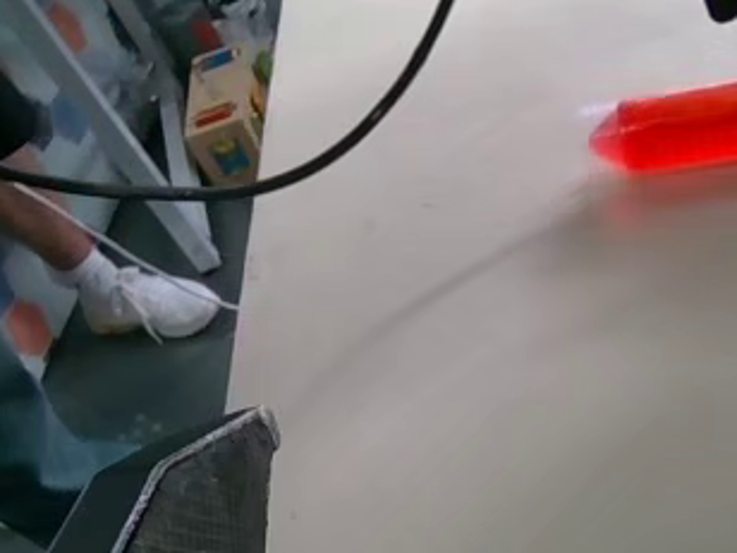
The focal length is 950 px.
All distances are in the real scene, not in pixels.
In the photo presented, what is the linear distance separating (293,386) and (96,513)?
0.860 ft

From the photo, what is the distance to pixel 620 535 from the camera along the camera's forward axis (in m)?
0.25

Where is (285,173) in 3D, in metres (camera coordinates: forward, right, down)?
(0.418, -0.034, -0.043)

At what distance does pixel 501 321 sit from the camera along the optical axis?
32.7 cm

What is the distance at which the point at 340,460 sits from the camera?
11.90 inches

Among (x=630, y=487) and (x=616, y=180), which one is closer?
(x=630, y=487)

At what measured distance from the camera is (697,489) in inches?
9.98

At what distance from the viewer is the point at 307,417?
1.055 feet

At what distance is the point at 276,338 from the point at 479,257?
0.08m

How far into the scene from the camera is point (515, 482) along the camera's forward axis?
27.5 centimetres

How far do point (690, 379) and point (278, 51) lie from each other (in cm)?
32.0

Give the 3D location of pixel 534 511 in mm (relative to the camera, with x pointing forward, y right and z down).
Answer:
(265, 48, 68)

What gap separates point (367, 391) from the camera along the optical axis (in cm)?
32.2

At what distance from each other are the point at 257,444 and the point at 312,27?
0.46m

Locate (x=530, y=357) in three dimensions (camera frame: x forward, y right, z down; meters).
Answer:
(0.311, 0.054, 0.028)

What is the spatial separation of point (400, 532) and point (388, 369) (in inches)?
2.66

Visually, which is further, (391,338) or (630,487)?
(391,338)

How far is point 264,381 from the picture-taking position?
0.34m

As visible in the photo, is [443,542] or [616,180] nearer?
[443,542]

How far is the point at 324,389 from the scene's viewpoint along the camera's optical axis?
32.9 centimetres

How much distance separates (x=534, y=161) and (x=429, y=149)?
5.0 centimetres
